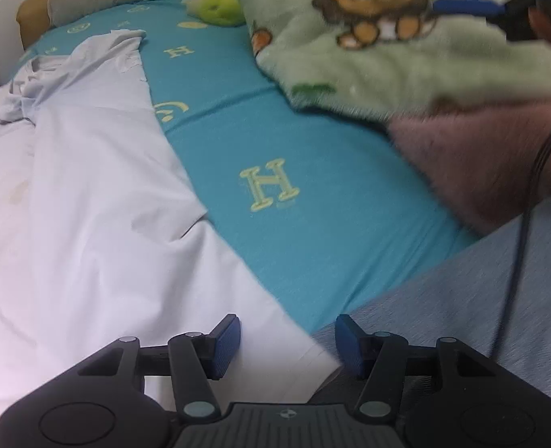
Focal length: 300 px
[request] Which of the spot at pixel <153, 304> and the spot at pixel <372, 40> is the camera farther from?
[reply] In terms of distance to the camera, between the spot at pixel <153, 304> and the spot at pixel <372, 40> the larger belongs to the spot at pixel <372, 40>.
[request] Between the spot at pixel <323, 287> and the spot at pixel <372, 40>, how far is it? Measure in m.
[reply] As the crow flies, the spot at pixel <372, 40> to the spot at pixel <323, 287> is 0.295 m.
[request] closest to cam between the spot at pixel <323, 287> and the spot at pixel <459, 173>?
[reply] For the spot at pixel <323, 287> versus the spot at pixel <459, 173>, closer to the camera is the spot at pixel <323, 287>.
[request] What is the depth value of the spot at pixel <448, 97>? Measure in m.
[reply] The distance between the camera and the spot at pixel <448, 97> comes out to 0.242 m.
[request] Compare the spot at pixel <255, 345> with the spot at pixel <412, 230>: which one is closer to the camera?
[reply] Comparing the spot at pixel <255, 345> with the spot at pixel <412, 230>, the nearer to the camera is the spot at pixel <255, 345>.
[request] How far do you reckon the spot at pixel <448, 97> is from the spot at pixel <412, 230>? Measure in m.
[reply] The 3D distance between the spot at pixel <448, 97> and the spot at pixel <412, 230> comes to 0.145 m.
